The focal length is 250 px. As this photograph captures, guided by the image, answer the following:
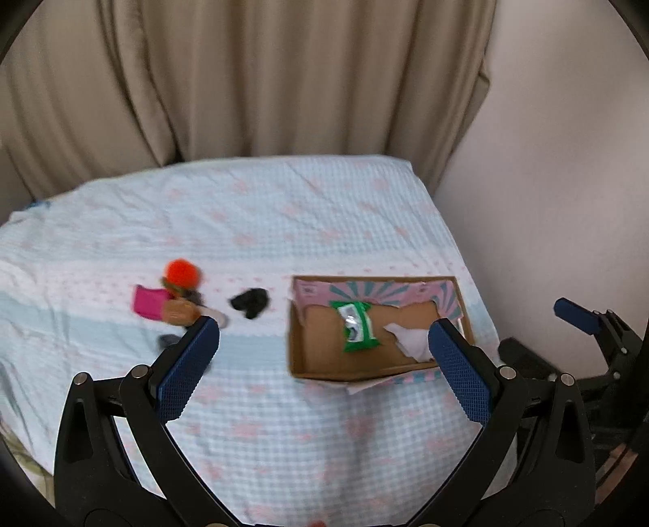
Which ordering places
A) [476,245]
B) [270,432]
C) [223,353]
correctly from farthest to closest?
[476,245]
[223,353]
[270,432]

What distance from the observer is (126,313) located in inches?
16.33

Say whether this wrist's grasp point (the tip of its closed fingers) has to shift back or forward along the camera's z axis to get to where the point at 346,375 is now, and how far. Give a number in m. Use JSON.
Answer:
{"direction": "forward", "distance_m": 0.195}

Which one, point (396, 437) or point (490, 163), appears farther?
point (490, 163)

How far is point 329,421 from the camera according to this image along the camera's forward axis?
35.1cm

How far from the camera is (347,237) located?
0.592 m

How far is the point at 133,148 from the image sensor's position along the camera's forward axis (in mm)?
611

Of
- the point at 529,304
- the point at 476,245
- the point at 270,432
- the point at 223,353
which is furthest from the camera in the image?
the point at 476,245

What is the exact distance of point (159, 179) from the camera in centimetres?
66.2

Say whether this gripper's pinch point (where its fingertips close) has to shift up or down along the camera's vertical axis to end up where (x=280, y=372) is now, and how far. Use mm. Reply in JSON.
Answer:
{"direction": "down", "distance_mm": 174}

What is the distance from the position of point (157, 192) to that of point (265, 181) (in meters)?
0.356

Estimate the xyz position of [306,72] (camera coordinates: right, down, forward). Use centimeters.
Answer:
(-5.7, -53.0, 59.3)

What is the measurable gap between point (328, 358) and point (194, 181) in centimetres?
60.5

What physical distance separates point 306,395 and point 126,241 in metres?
0.601

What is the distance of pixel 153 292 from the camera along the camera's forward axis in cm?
41.9

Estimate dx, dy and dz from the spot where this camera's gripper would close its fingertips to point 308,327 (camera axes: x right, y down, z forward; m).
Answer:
(-0.034, 0.101, 0.317)

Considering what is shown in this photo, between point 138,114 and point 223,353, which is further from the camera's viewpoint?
point 138,114

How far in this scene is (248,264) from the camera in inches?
20.70

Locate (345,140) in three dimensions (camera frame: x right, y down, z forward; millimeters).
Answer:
(66, -387, 798)

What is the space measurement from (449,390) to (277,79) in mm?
881

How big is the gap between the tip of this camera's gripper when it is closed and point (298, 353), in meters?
0.279

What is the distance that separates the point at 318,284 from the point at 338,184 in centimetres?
35.4

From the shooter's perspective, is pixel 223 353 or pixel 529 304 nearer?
pixel 223 353

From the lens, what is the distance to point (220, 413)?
0.338 metres

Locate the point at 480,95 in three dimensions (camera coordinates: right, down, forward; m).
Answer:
(0.476, -0.486, 0.550)

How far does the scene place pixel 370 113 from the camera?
719 millimetres

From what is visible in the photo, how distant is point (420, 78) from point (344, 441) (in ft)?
3.194
